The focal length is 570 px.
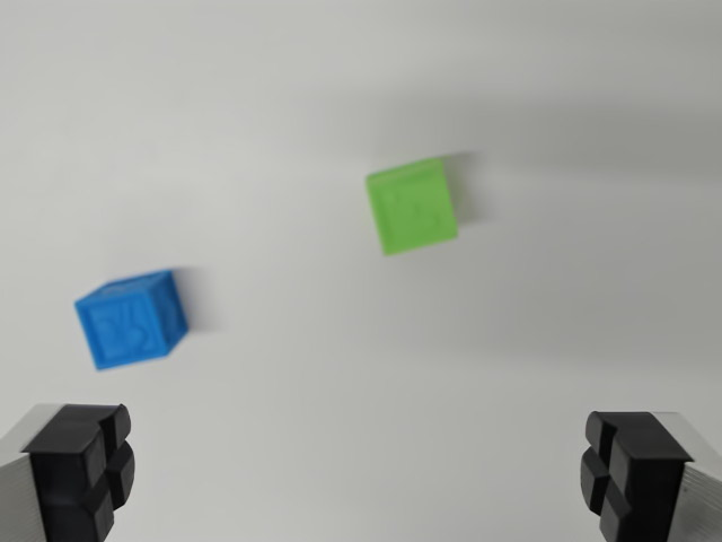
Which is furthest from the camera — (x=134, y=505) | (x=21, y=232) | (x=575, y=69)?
(x=134, y=505)

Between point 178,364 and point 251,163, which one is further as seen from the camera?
point 178,364

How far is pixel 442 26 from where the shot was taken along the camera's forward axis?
413mm

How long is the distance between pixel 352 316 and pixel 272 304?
6.5 centimetres

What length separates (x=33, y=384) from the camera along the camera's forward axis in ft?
1.556

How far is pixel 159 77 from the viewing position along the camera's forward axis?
1.380 feet

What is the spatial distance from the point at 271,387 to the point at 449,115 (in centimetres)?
26.0

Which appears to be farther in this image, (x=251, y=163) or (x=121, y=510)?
(x=121, y=510)

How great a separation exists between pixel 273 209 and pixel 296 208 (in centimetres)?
1.7

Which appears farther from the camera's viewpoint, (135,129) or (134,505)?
(134,505)

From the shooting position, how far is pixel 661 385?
0.474 metres

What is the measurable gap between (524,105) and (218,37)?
22.8 cm

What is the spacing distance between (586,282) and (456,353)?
11.7 centimetres

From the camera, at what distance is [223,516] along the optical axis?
0.503m

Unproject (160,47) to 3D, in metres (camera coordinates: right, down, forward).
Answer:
(-0.151, -0.163, 0.416)

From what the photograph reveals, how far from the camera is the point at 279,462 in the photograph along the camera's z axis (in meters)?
0.491

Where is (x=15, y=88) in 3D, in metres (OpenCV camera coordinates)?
(-0.261, -0.135, 0.422)

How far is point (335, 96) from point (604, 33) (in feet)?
0.651

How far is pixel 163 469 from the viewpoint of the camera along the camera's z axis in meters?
0.492

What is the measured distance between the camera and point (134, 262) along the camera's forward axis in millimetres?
452

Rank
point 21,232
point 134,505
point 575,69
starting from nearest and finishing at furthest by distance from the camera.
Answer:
point 575,69 → point 21,232 → point 134,505

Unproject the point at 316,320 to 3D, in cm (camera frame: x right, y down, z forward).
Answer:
(-4.3, 3.8, 46.2)

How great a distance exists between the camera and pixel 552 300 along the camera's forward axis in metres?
0.458
